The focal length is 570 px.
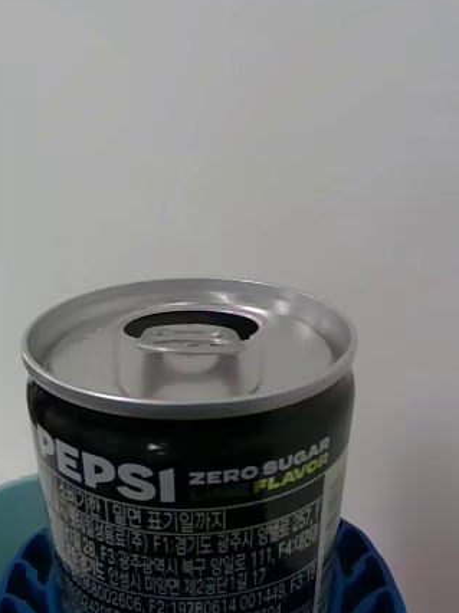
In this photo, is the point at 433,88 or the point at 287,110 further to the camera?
the point at 287,110

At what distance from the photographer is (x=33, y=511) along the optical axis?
34.1cm

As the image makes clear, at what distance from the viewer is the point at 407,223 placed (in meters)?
0.17

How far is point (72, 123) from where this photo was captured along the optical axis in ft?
0.89

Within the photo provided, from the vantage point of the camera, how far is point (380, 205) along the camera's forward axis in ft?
0.58

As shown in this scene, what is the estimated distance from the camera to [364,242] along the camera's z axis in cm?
18.6

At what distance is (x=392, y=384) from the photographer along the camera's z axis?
0.20 m

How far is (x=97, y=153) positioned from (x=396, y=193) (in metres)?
0.15

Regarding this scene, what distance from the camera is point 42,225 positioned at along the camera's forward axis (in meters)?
0.32

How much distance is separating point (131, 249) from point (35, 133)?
89 mm

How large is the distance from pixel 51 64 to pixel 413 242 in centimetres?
19.3

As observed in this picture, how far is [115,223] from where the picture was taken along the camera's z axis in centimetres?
27.3

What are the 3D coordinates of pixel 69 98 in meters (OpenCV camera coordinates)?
(-0.075, -0.098, 0.267)

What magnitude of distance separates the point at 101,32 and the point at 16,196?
131 millimetres

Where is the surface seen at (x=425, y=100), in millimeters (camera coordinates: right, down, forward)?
(53, -56, 161)

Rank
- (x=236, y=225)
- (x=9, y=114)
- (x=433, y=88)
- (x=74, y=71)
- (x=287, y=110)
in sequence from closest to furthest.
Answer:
1. (x=433, y=88)
2. (x=287, y=110)
3. (x=236, y=225)
4. (x=74, y=71)
5. (x=9, y=114)

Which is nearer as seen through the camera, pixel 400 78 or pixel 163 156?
pixel 400 78

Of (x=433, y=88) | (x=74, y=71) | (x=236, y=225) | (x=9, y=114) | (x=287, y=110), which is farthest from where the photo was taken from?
(x=9, y=114)

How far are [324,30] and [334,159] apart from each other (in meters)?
0.04

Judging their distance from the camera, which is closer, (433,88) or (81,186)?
(433,88)

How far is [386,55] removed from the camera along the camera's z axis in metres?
0.16

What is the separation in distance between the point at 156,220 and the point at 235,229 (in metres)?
0.05

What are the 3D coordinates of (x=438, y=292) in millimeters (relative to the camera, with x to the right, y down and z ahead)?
(63, -4, 175)
